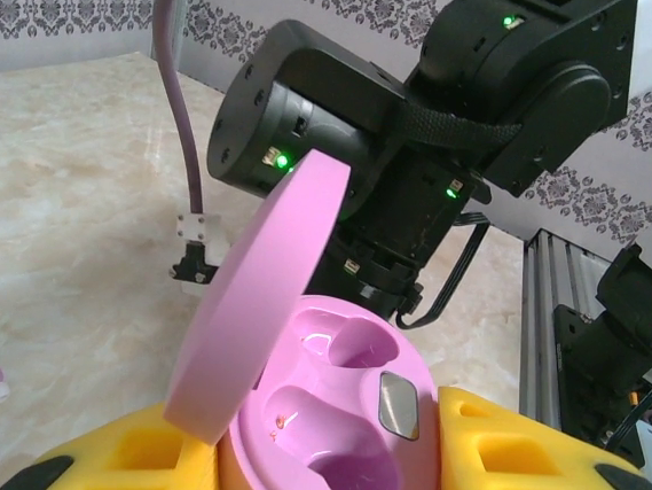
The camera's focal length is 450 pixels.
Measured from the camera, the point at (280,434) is 7.7 cm away.
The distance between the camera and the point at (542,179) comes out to 68.9 cm.
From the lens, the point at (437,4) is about 64.1 cm away.
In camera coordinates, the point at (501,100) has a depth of 17.4 cm.
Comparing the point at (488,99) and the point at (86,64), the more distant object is the point at (86,64).
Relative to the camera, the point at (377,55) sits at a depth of 70.4 cm.
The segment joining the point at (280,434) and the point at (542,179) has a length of 71.3 cm.
